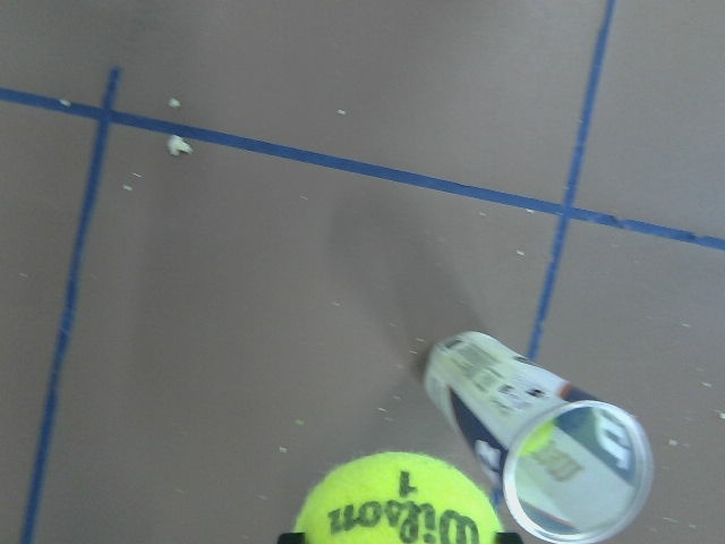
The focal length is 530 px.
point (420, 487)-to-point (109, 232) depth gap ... 28.9 centimeters
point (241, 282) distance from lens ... 44.6 centimeters
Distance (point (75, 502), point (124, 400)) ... 9.8 centimeters
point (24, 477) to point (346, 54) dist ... 44.5 centimeters
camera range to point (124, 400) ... 44.4 centimeters
